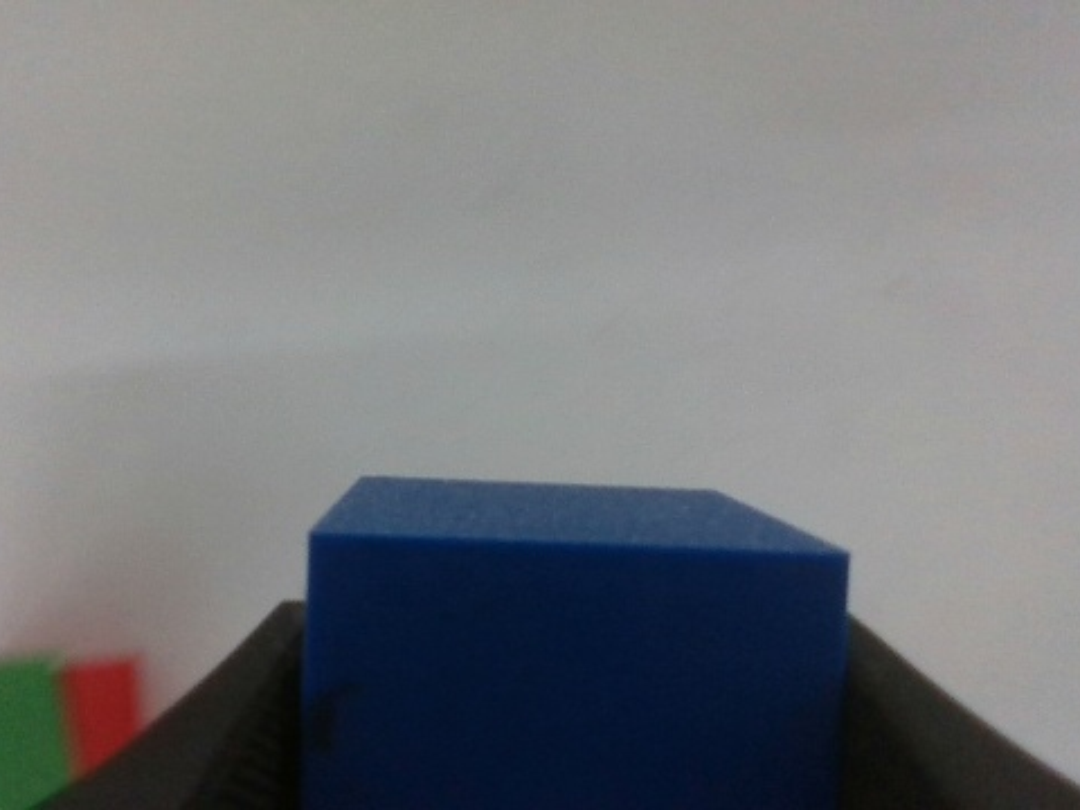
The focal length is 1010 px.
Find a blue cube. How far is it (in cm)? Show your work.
Position in the image: (574, 653)
Edges: (307, 643), (844, 643)
Span in pixels = 844 - 307 = 537 px
Real span ≈ 5.1 cm
Distance = focal length * real span / span in pixels = 1010 * 5.1 / 537 = 9.6 cm
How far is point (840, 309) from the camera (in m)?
0.344
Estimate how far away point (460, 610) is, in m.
0.095
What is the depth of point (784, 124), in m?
0.360
